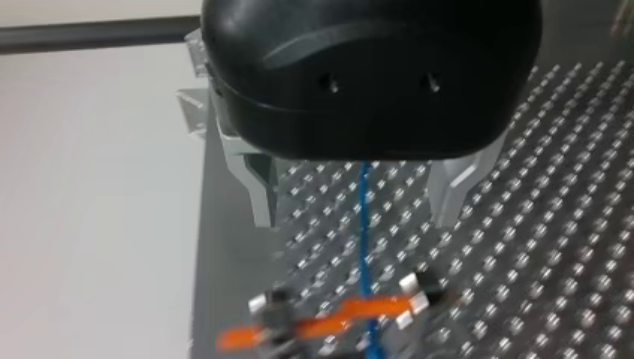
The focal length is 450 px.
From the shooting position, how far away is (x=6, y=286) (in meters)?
0.304

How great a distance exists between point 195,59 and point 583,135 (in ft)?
1.196

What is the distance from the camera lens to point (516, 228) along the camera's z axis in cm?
28.7

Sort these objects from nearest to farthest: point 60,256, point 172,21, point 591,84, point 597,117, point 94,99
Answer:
1. point 60,256
2. point 597,117
3. point 591,84
4. point 94,99
5. point 172,21

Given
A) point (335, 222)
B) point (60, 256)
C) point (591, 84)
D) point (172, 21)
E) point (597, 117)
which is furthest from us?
point (172, 21)

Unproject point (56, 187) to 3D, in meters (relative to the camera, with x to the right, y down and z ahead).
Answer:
(-0.208, -0.005, 0.357)

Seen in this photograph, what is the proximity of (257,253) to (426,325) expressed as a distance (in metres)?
0.107

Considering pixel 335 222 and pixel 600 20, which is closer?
pixel 335 222

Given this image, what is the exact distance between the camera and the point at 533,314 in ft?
0.813

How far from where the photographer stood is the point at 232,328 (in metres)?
0.246

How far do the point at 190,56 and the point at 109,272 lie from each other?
259mm

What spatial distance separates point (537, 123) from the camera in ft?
1.164

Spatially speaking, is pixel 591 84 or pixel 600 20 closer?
pixel 591 84

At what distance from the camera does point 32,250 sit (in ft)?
1.052

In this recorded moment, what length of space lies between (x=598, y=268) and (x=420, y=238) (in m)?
0.103

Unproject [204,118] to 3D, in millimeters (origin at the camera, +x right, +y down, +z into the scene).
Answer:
(-104, -66, 399)

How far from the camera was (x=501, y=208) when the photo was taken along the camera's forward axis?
0.975 ft

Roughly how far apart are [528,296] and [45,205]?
1.118 ft

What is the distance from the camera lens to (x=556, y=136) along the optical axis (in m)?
0.342

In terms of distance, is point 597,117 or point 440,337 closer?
point 440,337

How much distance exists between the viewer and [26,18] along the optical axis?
52.5 centimetres

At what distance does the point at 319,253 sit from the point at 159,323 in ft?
0.357

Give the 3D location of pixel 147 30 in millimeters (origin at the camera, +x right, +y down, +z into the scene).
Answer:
(-198, -185, 517)
